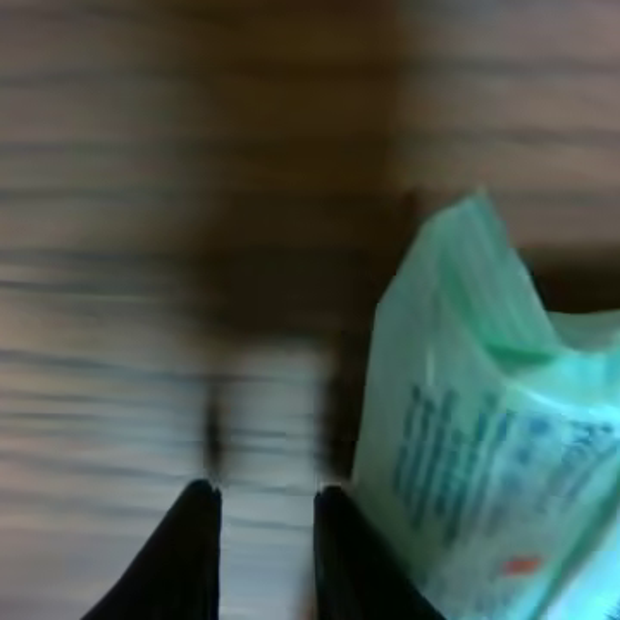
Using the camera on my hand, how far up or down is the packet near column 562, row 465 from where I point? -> 1.4 cm up
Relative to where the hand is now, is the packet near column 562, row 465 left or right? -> Right
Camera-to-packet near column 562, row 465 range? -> Roughly 8.5 cm
